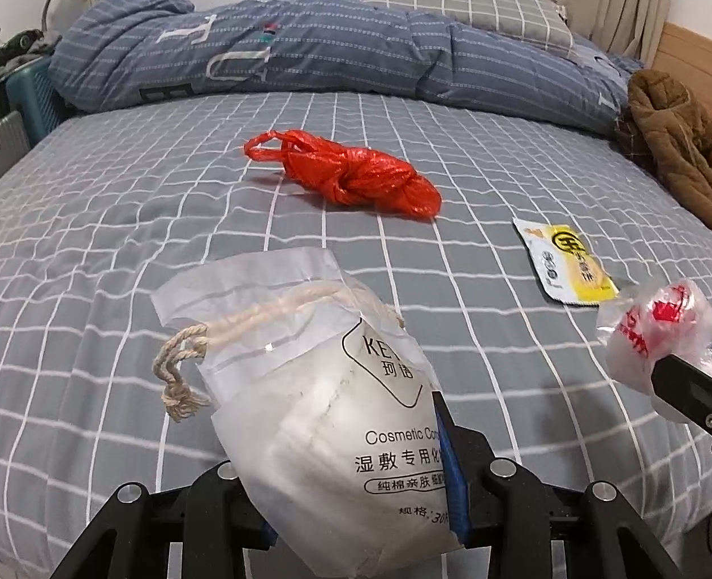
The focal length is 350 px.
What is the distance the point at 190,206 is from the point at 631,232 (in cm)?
54.6

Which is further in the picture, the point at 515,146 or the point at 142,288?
the point at 515,146

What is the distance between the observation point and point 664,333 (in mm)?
96

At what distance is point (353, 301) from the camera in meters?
0.101

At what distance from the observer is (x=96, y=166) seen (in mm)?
419

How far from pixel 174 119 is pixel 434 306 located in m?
0.638

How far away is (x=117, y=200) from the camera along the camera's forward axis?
1.063ft

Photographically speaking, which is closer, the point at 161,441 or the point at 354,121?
the point at 161,441

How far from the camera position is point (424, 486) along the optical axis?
0.071 metres

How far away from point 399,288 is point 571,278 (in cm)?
16.3

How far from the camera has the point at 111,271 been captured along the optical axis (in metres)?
0.243

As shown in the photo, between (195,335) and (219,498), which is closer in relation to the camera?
(219,498)

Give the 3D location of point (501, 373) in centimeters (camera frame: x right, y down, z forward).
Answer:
(9.1, 5.1, 20.0)

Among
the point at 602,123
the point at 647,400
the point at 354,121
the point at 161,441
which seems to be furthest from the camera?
the point at 602,123

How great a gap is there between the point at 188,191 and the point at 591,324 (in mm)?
407

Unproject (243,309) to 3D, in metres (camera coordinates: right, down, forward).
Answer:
(-0.031, 0.005, 0.092)

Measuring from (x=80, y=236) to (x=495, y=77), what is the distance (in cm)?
82.7

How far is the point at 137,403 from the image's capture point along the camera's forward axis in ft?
0.538

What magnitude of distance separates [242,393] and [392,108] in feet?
2.284

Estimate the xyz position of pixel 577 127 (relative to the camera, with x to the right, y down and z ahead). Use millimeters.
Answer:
(624, -485, 774)

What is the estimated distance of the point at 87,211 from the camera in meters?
0.311

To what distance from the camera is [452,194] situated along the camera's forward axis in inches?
14.34

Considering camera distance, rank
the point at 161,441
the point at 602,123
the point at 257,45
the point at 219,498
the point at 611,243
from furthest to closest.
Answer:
the point at 602,123 > the point at 257,45 > the point at 611,243 > the point at 161,441 > the point at 219,498
